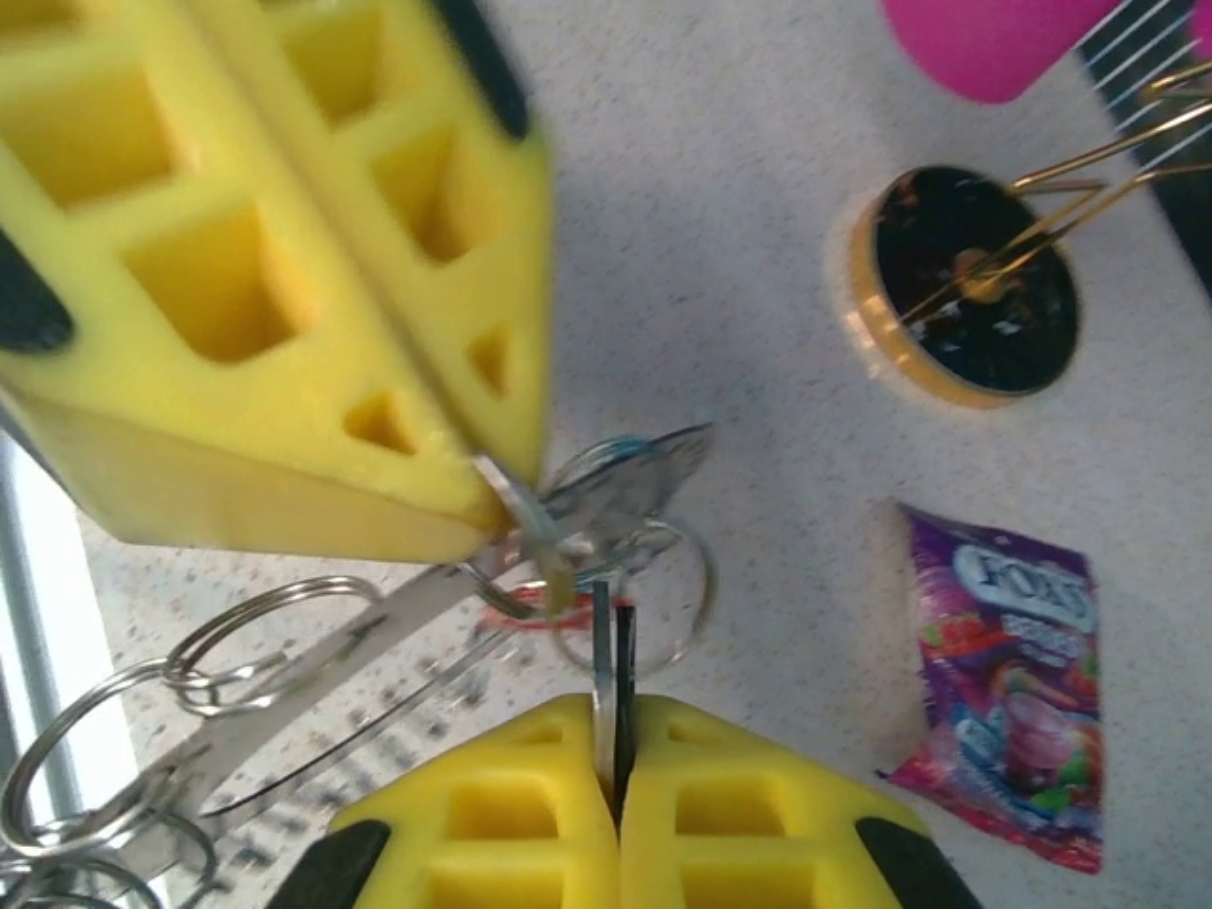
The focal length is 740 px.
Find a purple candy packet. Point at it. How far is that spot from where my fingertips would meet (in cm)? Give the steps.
Where the fingertips would meet: at (619, 737), depth ≈ 9.3 cm
Purple candy packet: at (1008, 758), depth ≈ 33.9 cm
Forward = object depth − fingertip depth = 33.9 − 9.3 = 24.6 cm
Right of the fingertips ≈ 18.3 cm
Down from the fingertips ≈ 10.2 cm
Straight-line distance = √(forward² + right² + down²) = √(24.6² + 18.3² + 10.2²) = 32.3 cm
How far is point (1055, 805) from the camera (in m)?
0.349
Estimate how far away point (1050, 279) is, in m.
0.457
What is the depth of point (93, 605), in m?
0.289
